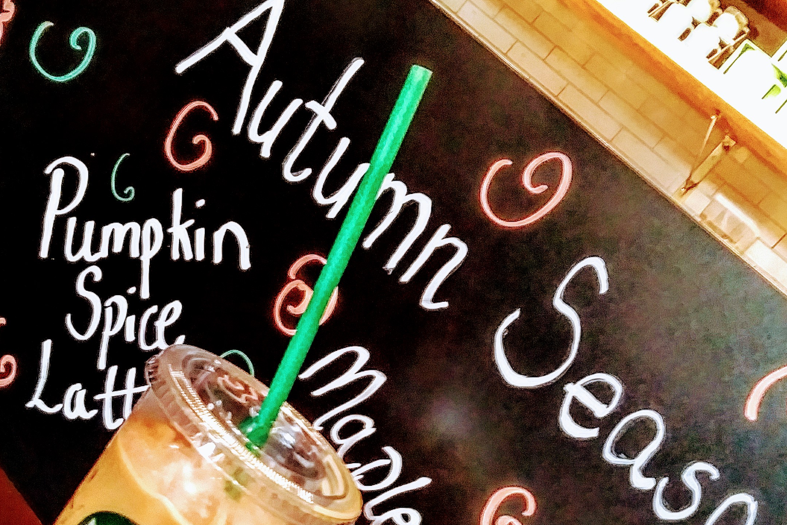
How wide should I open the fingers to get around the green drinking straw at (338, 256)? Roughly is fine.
6 millimetres

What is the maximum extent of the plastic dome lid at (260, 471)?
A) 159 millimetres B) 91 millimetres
B

